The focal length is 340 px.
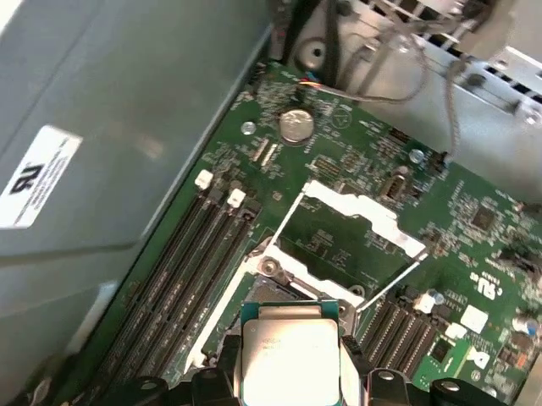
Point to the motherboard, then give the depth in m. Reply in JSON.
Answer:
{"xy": [473, 219], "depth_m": 0.195}

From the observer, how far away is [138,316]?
0.189 m

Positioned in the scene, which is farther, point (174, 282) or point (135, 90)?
point (174, 282)

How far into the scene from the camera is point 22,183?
85 millimetres

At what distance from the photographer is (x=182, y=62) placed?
0.416 ft

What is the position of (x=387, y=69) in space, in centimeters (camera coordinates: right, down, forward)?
(7.6, -9.0, 21.7)

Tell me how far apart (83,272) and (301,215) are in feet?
0.373

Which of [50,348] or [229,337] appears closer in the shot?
[229,337]

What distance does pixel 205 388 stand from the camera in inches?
3.78

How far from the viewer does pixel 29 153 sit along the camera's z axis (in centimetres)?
8.2

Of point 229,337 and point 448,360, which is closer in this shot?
point 229,337

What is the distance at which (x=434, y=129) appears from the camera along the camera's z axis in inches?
8.38

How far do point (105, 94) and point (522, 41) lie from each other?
0.465ft

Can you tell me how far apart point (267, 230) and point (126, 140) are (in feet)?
0.318

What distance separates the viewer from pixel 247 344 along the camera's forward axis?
144 mm

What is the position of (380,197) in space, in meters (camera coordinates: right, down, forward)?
(0.064, -0.006, 0.195)

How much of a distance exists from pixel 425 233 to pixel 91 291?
0.186 metres

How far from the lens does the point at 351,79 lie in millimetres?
219

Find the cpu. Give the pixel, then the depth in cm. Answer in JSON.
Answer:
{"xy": [290, 359], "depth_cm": 14.2}
